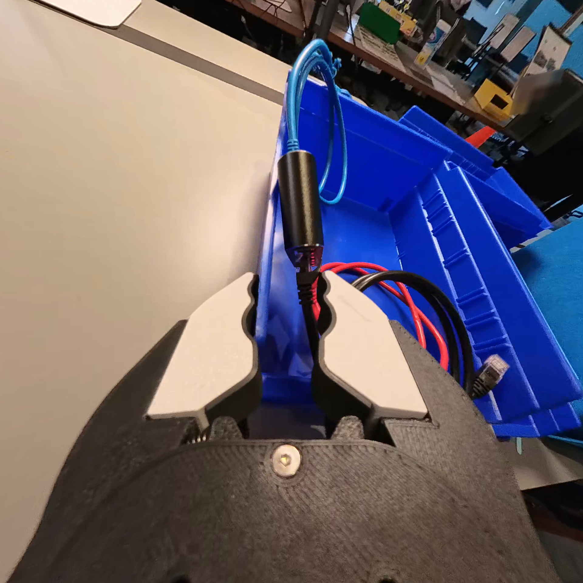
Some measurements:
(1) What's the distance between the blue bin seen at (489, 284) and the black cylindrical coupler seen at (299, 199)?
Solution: around 19.3cm
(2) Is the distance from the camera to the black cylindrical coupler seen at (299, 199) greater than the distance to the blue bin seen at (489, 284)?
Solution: nope
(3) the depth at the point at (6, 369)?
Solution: around 14.0cm
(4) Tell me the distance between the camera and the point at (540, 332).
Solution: around 17.5cm
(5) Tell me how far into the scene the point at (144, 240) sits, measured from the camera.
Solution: around 20.9cm
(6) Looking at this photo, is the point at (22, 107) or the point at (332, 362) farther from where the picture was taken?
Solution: the point at (22, 107)
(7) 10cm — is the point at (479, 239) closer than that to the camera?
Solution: nope
